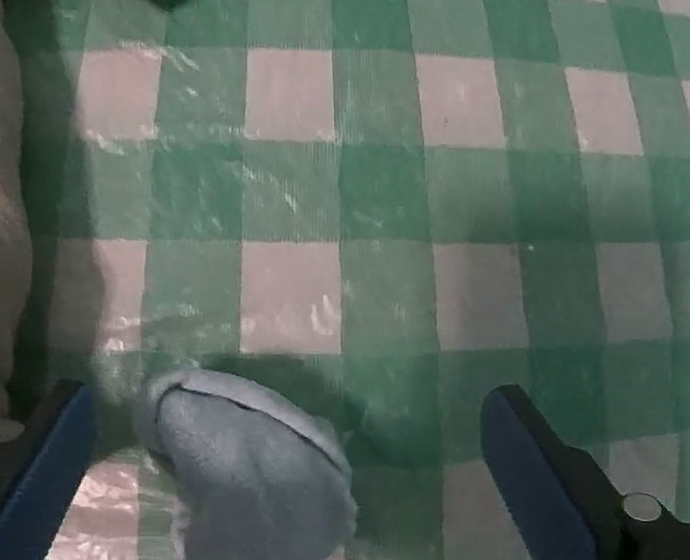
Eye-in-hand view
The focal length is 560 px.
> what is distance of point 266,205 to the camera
17.3 centimetres
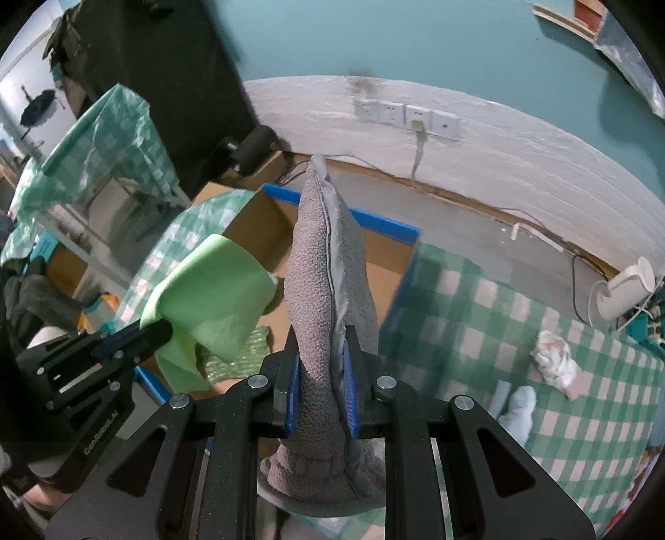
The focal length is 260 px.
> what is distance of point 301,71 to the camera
68.2 centimetres
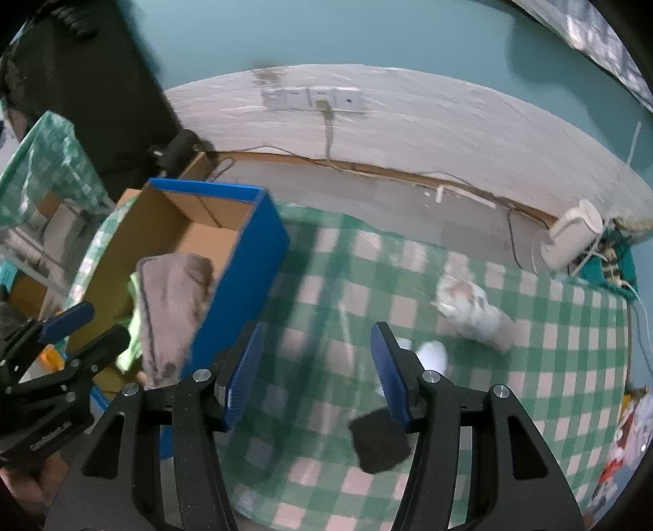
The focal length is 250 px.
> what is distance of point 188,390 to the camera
6.7 centimetres
